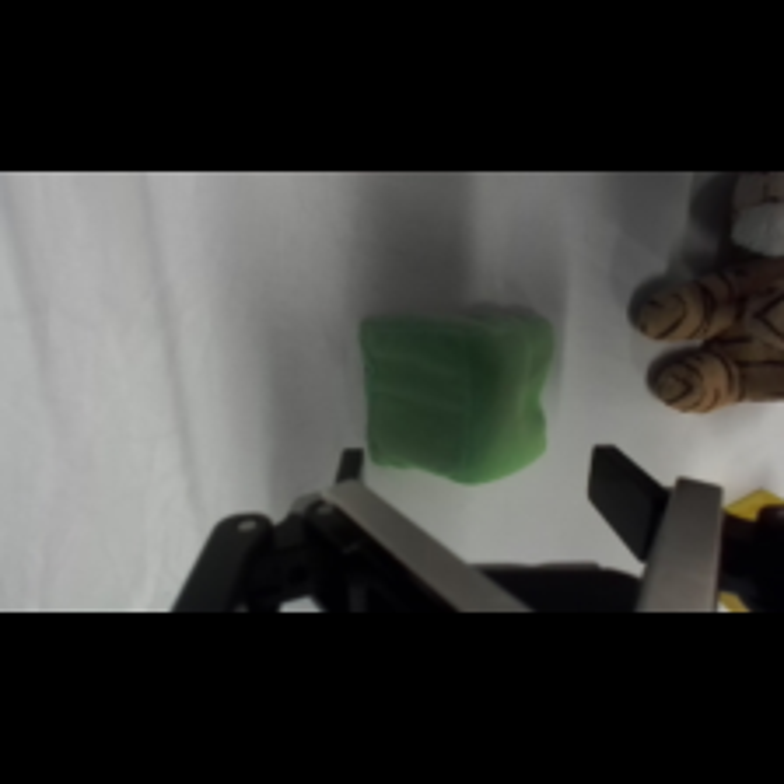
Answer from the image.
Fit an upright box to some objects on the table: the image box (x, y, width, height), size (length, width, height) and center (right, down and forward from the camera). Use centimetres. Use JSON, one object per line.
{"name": "green block", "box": [360, 315, 193, 168], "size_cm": [9.3, 7.4, 4.6], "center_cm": [3.3, 0.2, 20.5]}

